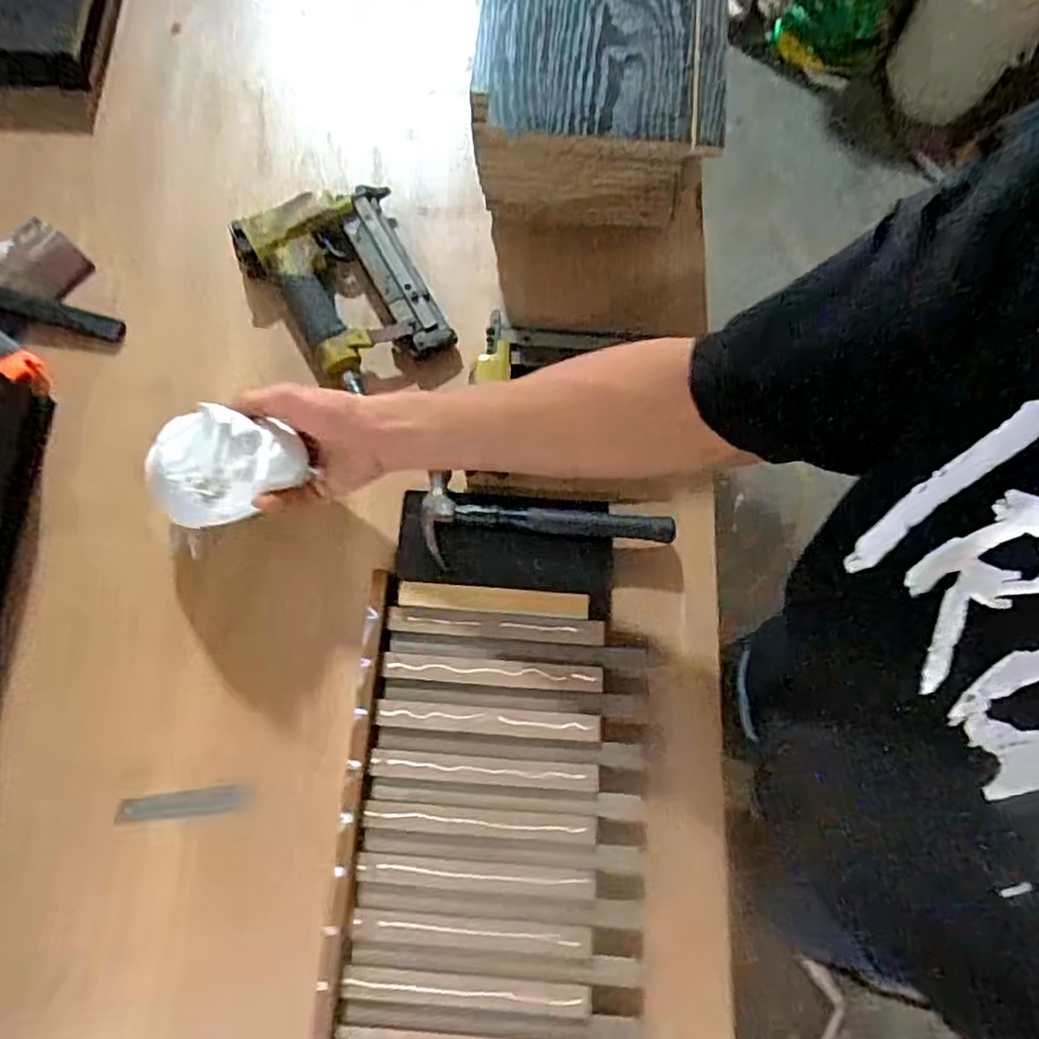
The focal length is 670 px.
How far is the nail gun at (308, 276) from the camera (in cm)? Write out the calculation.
Edge pixels: (276, 206), (364, 392)
True size across the view ≈ 19.1 cm
Size in the image = √((364 - 276)² + (392 - 206)²) = 206 px
Distance from the camera = focal length · true size / size in the image = 670 · 19.1 / 206 = 62.1 cm
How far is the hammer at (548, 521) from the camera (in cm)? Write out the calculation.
Edge pixels: (425, 494), (671, 544)
True size across the view ≈ 20.9 cm
Size in the image = √((671 - 425)² + (544 - 494)²) = 251 px
Distance from the camera = focal length · true size / size in the image = 670 · 20.9 / 251 = 55.8 cm
